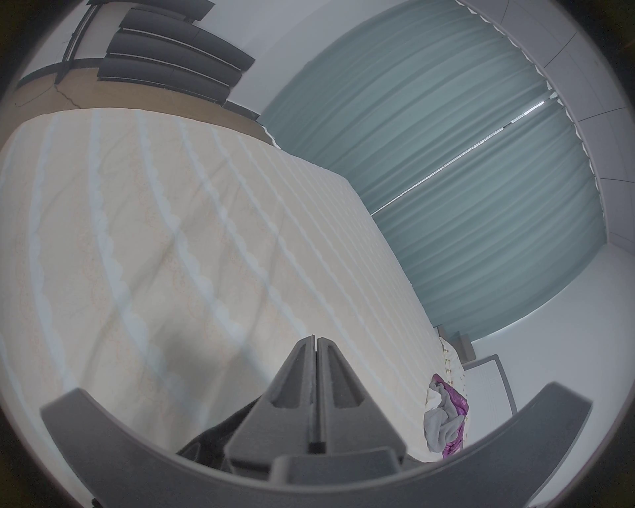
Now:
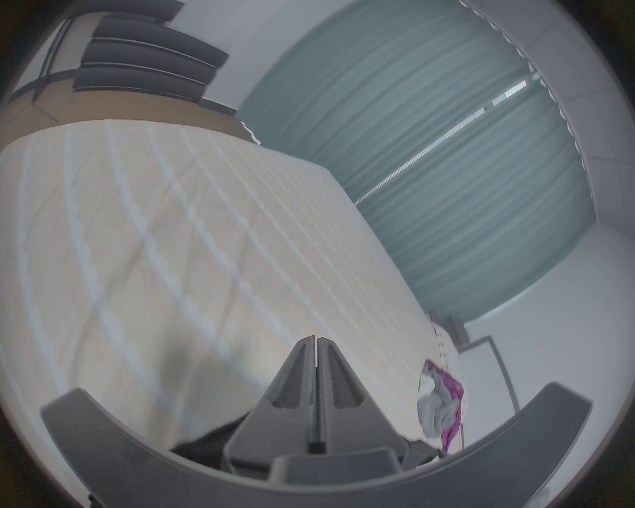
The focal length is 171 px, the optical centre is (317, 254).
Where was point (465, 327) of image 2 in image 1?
[472, 344]
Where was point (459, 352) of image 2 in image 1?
[465, 369]
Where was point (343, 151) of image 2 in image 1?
[361, 162]
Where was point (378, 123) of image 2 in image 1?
[397, 136]
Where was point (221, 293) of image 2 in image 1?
[251, 299]
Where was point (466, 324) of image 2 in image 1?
[474, 342]
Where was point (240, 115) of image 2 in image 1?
[262, 120]
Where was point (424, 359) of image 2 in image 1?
[432, 374]
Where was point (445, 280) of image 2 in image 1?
[455, 297]
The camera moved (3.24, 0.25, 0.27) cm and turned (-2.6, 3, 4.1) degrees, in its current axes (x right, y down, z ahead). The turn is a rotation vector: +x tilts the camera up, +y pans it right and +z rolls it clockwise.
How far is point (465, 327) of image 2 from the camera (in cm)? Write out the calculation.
In image 1: (472, 344)
Lens distortion: too large to triangulate
Depth ≈ 135.1 cm
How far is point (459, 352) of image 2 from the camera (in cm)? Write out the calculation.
In image 1: (465, 369)
Lens distortion: too large to triangulate
Depth ≈ 115.0 cm
